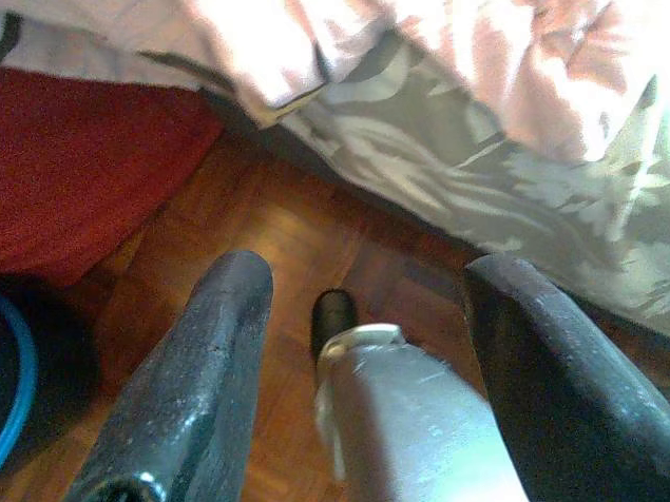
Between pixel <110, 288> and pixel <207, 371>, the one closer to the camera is pixel <207, 371>.
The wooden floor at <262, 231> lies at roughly 25.7 inches from the camera.
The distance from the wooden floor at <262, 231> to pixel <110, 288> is 9.9 inches.
